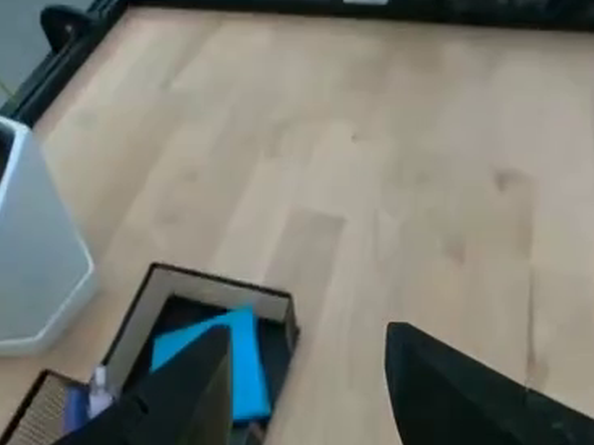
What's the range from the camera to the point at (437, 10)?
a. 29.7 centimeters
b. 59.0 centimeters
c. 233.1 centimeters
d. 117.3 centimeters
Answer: b. 59.0 centimeters
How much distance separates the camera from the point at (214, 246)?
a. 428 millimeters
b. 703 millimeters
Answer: a. 428 millimeters
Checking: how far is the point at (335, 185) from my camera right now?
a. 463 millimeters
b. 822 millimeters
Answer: a. 463 millimeters
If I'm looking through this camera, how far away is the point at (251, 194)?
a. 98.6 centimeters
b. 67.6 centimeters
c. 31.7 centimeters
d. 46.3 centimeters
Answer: d. 46.3 centimeters
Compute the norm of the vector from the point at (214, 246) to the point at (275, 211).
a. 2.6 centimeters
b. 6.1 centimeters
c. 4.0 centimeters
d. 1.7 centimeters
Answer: b. 6.1 centimeters
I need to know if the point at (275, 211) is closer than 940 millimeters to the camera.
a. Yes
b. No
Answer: a. Yes
